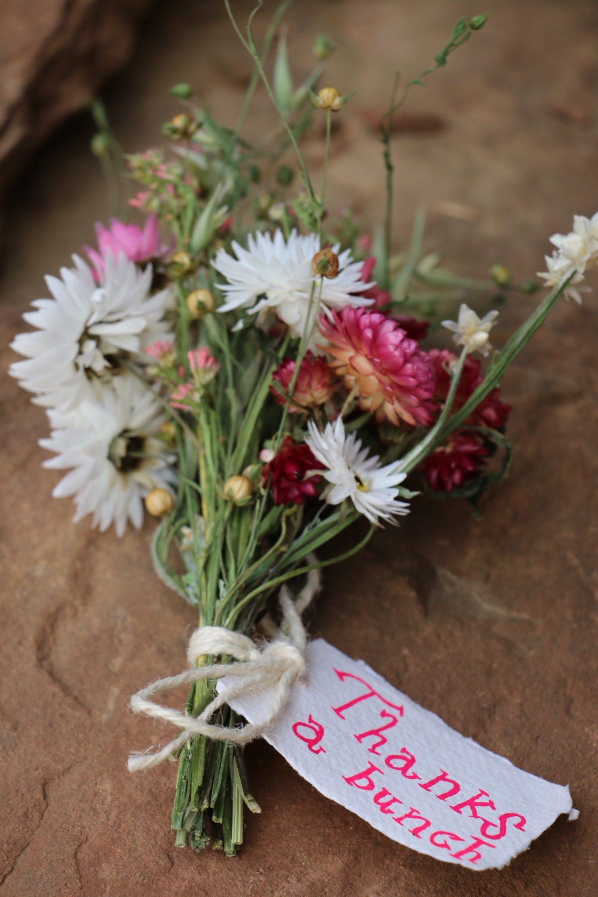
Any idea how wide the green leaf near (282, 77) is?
0.2 inches.
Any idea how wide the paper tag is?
1.1 inches.
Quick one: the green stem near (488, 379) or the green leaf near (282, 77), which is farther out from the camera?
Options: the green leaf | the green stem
the green leaf
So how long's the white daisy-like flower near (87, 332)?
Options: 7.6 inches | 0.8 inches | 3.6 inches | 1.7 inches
1.7 inches
